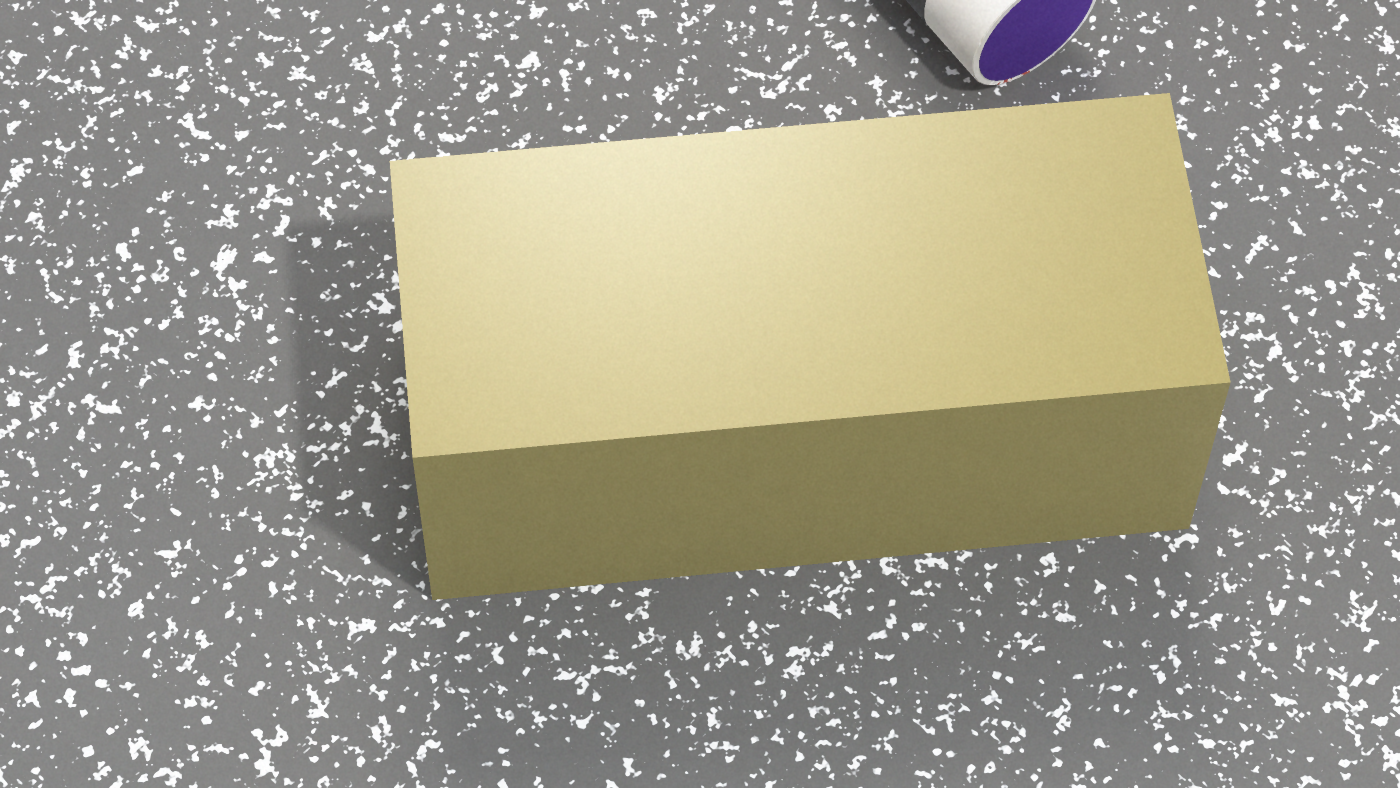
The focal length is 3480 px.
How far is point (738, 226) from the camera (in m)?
0.507
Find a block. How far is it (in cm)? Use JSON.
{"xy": [804, 344], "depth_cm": 49.7}
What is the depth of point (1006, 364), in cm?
49.6
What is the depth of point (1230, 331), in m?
0.551
